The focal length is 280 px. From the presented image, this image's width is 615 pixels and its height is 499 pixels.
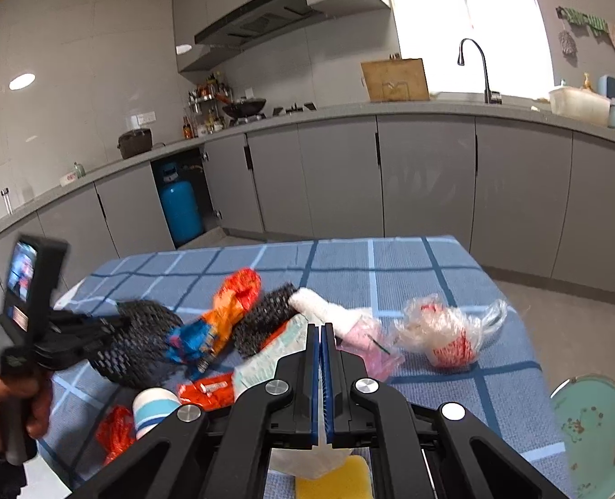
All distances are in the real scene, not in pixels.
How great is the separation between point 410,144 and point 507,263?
685 millimetres

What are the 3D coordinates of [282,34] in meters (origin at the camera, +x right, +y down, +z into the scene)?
(-0.203, -1.650, 1.669)

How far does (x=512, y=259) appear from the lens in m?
1.005

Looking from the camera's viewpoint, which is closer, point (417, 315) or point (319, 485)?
point (319, 485)

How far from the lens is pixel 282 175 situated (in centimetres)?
155.8

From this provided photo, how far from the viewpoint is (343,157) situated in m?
1.294

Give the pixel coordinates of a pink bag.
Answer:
(369, 337)

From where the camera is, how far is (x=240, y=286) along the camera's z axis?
36.1cm

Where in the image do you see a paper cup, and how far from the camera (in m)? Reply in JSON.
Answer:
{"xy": [154, 410], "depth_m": 0.183}

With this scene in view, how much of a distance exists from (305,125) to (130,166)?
1.088 metres

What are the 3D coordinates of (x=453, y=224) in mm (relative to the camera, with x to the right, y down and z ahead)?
(647, -116, 1122)

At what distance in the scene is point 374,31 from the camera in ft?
4.413

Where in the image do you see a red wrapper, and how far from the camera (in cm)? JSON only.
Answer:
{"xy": [206, 392], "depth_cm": 25.3}

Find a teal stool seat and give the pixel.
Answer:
(595, 437)

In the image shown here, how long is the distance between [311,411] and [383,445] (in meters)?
0.026

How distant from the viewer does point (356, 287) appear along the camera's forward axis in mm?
405

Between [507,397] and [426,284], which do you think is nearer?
[507,397]

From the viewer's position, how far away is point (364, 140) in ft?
3.910

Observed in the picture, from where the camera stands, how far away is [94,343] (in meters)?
0.175

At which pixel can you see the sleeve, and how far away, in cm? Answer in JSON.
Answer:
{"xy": [143, 346], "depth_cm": 24.6}

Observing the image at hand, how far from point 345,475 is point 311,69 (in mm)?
2138

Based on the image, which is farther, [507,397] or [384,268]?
[384,268]

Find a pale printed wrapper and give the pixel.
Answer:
(265,360)
